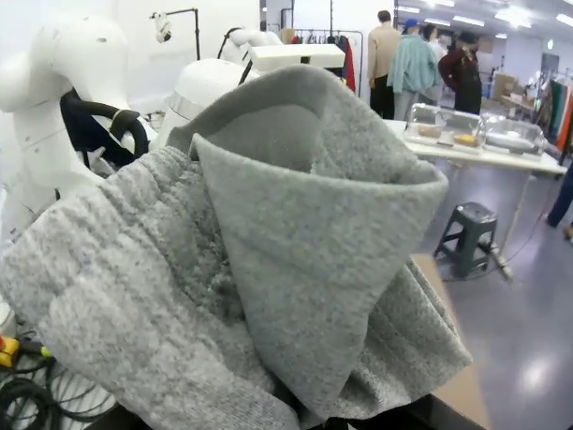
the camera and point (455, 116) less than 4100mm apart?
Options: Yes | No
Yes
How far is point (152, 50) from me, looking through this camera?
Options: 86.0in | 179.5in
86.0in
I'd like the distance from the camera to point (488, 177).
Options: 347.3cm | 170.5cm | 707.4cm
347.3cm
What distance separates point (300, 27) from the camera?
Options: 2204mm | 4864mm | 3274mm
4864mm
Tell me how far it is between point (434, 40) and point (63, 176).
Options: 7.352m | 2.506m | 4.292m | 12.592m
4.292m
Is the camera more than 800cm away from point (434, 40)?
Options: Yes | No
No
